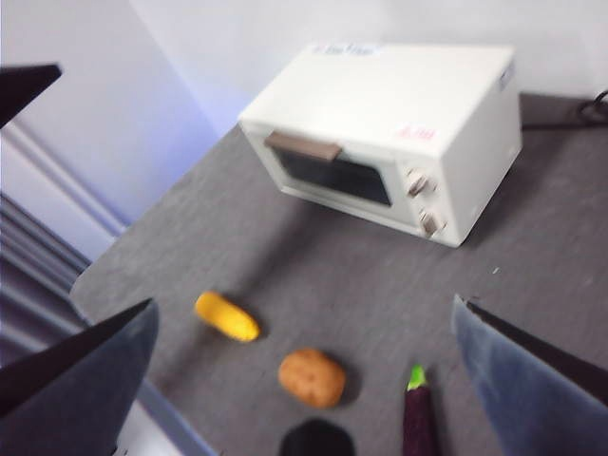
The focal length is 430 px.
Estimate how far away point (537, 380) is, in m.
0.094
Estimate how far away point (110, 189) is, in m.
1.538
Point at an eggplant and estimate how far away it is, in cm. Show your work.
Position in the image: (419, 420)
Edges: (404, 409), (433, 409)
Apparent size = 433 − 404 = 29 px
Physical size ≈ 3.3 cm
Depth = focal length × physical size ÷ apparent size = 430 × 3.3 ÷ 29 = 48.9 cm
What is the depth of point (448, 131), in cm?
48.8
